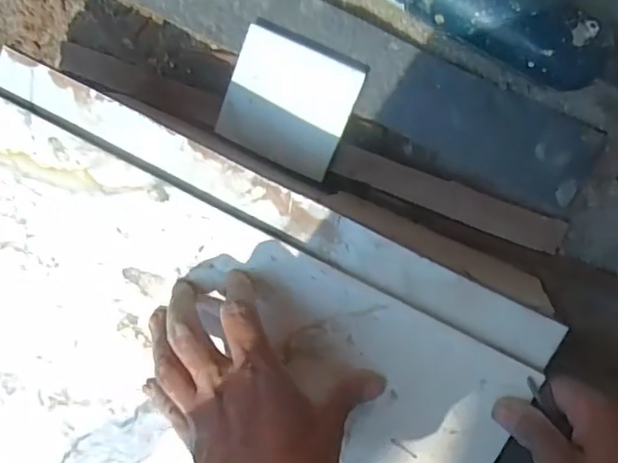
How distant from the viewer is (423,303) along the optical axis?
38.1 centimetres

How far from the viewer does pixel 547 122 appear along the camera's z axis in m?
0.406

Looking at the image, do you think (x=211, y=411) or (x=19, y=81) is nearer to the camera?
(x=211, y=411)

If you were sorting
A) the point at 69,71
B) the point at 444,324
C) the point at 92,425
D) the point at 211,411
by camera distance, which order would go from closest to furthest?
1. the point at 211,411
2. the point at 444,324
3. the point at 92,425
4. the point at 69,71

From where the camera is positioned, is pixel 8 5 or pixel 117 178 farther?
pixel 8 5

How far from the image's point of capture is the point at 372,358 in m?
0.388

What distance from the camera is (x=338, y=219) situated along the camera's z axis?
1.257 feet

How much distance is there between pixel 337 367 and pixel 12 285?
0.223m

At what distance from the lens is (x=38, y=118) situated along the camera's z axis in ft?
1.293

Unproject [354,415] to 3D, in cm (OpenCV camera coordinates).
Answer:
(3.0, 12.0, 39.7)

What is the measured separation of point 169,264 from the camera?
39.4cm

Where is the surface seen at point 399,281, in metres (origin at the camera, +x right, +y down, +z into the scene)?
(0.058, 0.031, 0.383)

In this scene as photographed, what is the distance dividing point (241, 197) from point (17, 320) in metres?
0.177

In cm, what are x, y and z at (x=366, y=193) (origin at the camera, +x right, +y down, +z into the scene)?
(4.3, -2.9, 45.2)

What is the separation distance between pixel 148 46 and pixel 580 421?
0.396 m

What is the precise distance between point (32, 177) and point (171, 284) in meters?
0.113

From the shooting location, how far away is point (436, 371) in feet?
1.259

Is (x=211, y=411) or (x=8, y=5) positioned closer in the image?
(x=211, y=411)

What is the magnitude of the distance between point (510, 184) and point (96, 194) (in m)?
0.281

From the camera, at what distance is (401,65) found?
0.419 m

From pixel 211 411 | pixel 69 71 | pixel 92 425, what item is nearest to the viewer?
pixel 211 411

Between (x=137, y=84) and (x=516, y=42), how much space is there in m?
0.278

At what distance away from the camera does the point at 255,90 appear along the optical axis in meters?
0.436
